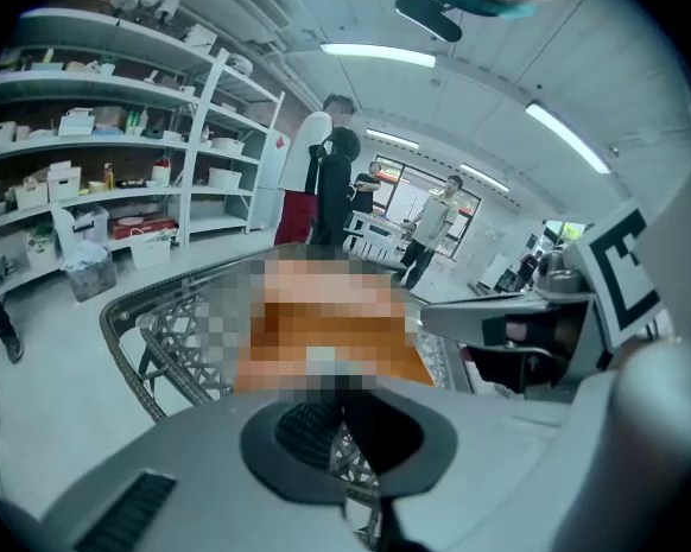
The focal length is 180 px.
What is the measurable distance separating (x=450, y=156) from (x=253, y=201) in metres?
4.25

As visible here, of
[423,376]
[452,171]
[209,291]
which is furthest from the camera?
[452,171]

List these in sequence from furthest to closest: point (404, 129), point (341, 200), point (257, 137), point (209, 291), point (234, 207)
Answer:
point (404, 129), point (234, 207), point (257, 137), point (341, 200), point (209, 291)

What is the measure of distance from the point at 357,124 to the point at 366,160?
4.458 ft

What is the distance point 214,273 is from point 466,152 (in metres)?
4.39

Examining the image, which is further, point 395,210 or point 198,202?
point 395,210

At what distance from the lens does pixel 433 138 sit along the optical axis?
288.6 centimetres

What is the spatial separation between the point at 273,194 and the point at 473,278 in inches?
224.10

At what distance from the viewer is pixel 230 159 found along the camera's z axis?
2.05m

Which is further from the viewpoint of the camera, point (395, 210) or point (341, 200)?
point (395, 210)

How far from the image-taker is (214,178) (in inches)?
65.93

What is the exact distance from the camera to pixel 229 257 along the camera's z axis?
1698 millimetres

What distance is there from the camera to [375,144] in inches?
180.57

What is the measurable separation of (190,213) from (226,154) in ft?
3.14

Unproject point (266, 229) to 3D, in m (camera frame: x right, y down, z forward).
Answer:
(-1.334, -0.797, 2.844)

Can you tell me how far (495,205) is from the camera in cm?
412.5

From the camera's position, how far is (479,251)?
464.7 cm

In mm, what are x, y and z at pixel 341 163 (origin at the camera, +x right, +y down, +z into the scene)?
(-14, -460, 665)

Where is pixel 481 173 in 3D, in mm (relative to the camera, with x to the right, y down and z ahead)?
(2951, -2222, 3093)

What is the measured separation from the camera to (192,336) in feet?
0.68

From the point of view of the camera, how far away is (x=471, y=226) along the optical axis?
4535 mm

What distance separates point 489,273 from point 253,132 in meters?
6.44

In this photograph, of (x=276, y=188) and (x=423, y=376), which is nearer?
(x=423, y=376)
